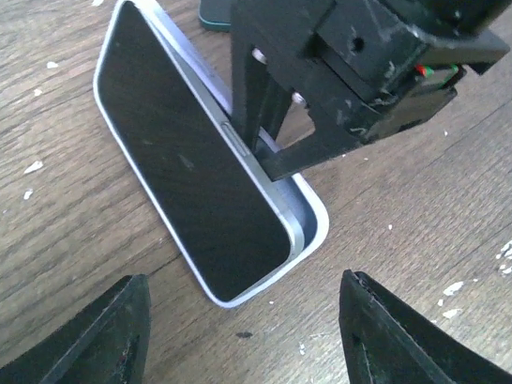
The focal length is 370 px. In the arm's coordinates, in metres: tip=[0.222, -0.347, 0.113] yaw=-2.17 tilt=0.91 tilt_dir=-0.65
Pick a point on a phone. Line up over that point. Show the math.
Phone: pixel (233, 226)
Spot straight below the gripper: (233, 322)
Gap right in the image ≈ -0.001 m
Gap up in the image ≈ 0.035 m
Image right, in the arm's axes = (cos(yaw), sin(yaw)) = (cos(-2.17), sin(-2.17)) = (-0.564, -0.826)
Image up, in the arm's axes = (-sin(yaw), cos(yaw)) = (0.826, -0.564)
Move = gap right × image right + gap up × image up = -0.001 × (-0.564, -0.826) + 0.035 × (0.826, -0.564) = (0.029, -0.019) m
Target = tip + move = (0.222, -0.347) + (0.029, -0.019) = (0.251, -0.366) m
Distance to move = √(0.029² + (-0.019)²) = 0.035 m
Already lined up (within 0.02 m)? 0.035 ≥ 0.02, so no
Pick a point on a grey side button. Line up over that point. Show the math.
Grey side button: pixel (235, 140)
Spot straight below the gripper: (233, 322)
Gap right in the image ≈ -0.002 m
Gap up in the image ≈ 0.064 m
Image right, in the arm's axes = (cos(yaw), sin(yaw)) = (cos(-2.17), sin(-2.17)) = (-0.564, -0.826)
Image up, in the arm's axes = (-sin(yaw), cos(yaw)) = (0.826, -0.564)
Move = gap right × image right + gap up × image up = -0.002 × (-0.564, -0.826) + 0.064 × (0.826, -0.564) = (0.054, -0.034) m
Target = tip + move = (0.222, -0.347) + (0.054, -0.034) = (0.276, -0.381) m
Distance to move = √(0.054² + (-0.034)²) = 0.064 m
Already lined up (within 0.02 m)? 0.064 ≥ 0.02, so no
